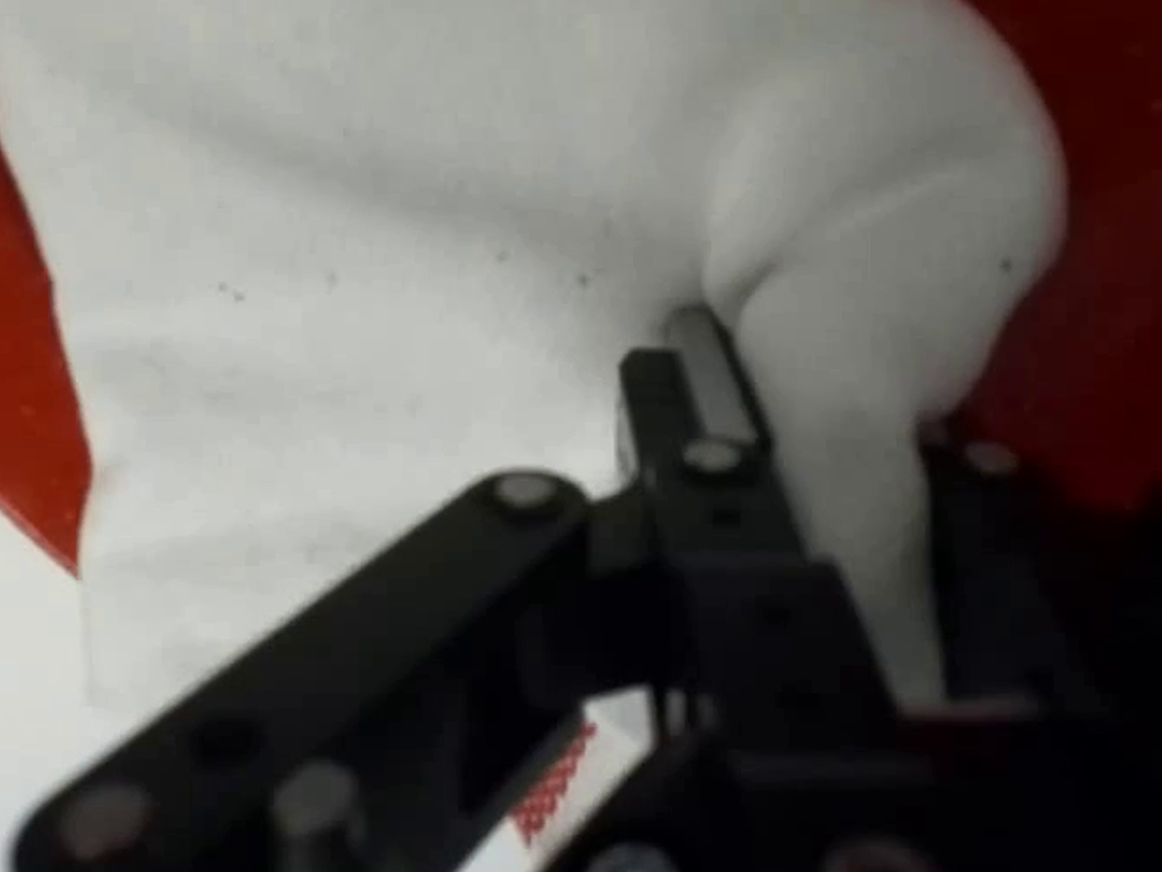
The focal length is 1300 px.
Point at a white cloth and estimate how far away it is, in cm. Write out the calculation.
Location: (469, 80)
Endpoints: (11, 165), (1054, 148)
Span in pixels = sqrt((1054 - 11)^2 + (165 - 148)^2) = 1043 px
True span ≈ 14.0 cm
Depth = focal length * true span / span in pixels = 1300 * 14.0 / 1043 = 17.4 cm
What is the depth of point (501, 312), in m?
0.17
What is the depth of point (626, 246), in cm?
16.5
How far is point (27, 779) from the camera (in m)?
0.33
